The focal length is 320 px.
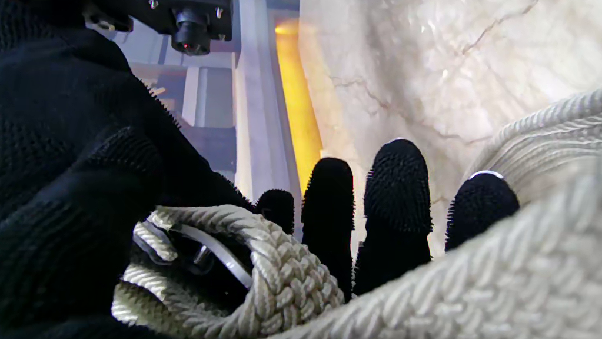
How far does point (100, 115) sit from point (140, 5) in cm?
6.8

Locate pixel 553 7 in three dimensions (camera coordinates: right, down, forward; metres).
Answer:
(0.117, -0.075, 0.151)

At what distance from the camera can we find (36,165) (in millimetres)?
106

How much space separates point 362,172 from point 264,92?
0.386 meters

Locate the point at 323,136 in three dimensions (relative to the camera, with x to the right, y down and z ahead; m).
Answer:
(0.046, -0.064, 0.653)

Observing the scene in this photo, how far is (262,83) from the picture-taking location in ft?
2.483

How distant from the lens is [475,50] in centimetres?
20.5

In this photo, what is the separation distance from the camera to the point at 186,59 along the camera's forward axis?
771mm

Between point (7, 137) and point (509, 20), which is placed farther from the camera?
point (509, 20)

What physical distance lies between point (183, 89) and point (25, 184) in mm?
639

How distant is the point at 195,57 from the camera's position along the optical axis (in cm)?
78.0

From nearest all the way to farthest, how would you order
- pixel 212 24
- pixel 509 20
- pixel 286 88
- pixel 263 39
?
pixel 212 24
pixel 509 20
pixel 286 88
pixel 263 39

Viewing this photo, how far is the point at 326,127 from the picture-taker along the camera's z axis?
625mm

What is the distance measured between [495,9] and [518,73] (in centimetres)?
4.3

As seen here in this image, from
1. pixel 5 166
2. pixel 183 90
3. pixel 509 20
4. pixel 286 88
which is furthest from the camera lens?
pixel 286 88

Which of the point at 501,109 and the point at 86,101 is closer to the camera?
the point at 86,101

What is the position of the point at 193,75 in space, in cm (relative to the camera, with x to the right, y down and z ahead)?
(-24.1, -20.9, 73.9)

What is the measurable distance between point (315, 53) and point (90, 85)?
605 mm

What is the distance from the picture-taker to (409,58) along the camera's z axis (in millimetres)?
287

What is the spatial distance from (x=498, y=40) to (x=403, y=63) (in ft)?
0.384

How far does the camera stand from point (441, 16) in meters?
0.237

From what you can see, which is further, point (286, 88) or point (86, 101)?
point (286, 88)

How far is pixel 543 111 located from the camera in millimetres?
153
